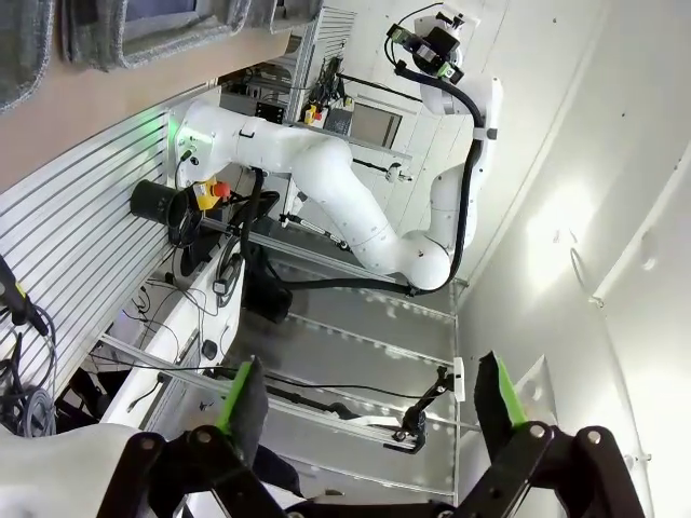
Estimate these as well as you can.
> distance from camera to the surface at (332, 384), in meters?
2.969 m.
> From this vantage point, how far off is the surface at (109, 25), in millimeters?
Its depth is about 234 mm.
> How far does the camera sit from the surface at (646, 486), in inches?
About 43.3 in.
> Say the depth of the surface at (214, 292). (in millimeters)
About 1112 mm.
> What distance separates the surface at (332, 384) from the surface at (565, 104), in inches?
Around 124.1 in, point to point.
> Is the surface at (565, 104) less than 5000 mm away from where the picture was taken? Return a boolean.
True
